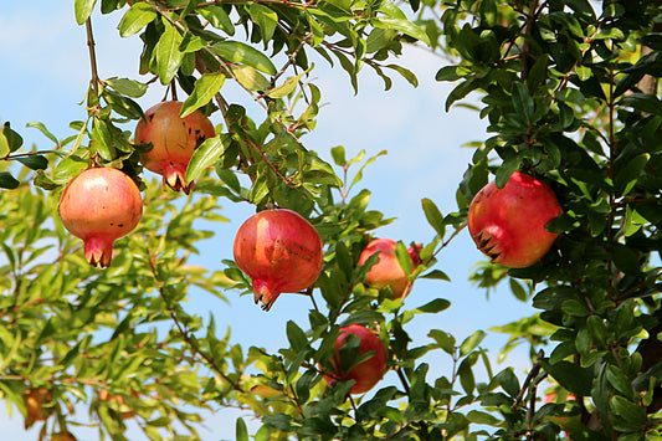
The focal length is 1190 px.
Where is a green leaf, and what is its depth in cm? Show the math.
Location: (244, 55)
Opposite edges: (214, 45), (275, 67)
Apparent span = sqrt((275 - 214)^2 + (67 - 45)^2) = 65 px
Actual span ≈ 6.3 cm
Depth = focal length * actual span / apparent span = 1190 * 6.3 / 65 = 115.3 cm
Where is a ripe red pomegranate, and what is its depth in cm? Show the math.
Location: (101, 210)
Opposite edges: (95, 265), (106, 168)
Apparent span = sqrt((106 - 95)^2 + (265 - 168)^2) = 98 px
Actual span ≈ 10.0 cm
Depth = focal length * actual span / apparent span = 1190 * 10.0 / 98 = 121.4 cm
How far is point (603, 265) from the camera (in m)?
1.419
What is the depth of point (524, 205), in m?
1.330
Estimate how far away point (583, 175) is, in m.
1.335
